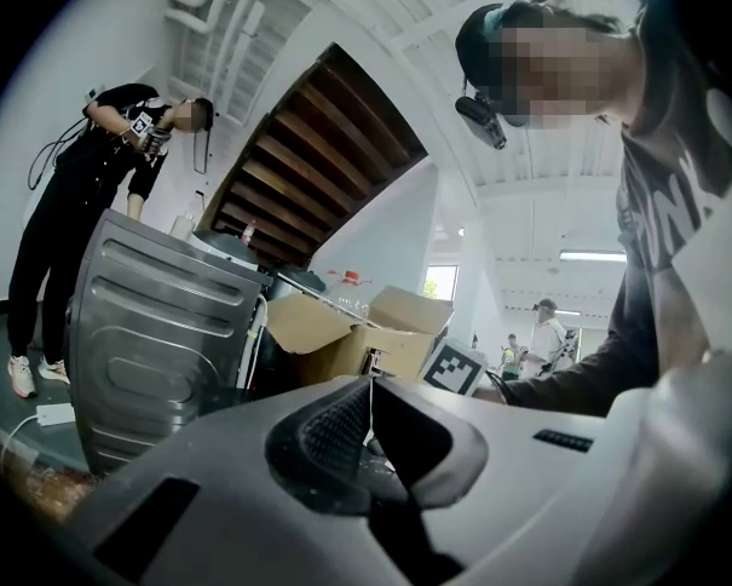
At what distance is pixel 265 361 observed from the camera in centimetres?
128.5

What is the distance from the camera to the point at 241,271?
0.46 meters

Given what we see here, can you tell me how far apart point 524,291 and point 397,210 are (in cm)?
426.9

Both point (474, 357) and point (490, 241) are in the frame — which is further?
point (490, 241)

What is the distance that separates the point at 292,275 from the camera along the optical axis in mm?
1441

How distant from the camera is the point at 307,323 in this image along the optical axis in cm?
61.0

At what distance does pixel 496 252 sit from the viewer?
2861mm

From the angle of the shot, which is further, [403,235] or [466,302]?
[466,302]

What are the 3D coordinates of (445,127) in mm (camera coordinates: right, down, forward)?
(653, -1353, 1104)

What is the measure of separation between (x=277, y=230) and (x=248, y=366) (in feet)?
6.38

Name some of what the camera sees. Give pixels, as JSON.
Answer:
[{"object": "grey washing machine", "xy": [160, 332]}]

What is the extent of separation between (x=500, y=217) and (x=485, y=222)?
0.23 metres

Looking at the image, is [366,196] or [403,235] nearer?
[403,235]

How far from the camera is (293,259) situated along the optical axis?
7.838 feet

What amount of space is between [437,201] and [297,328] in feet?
5.10

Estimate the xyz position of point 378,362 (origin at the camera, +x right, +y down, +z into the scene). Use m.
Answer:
(0.045, 0.260, 0.656)

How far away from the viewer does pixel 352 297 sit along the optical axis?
0.80 metres

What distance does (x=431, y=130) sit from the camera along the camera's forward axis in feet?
3.70
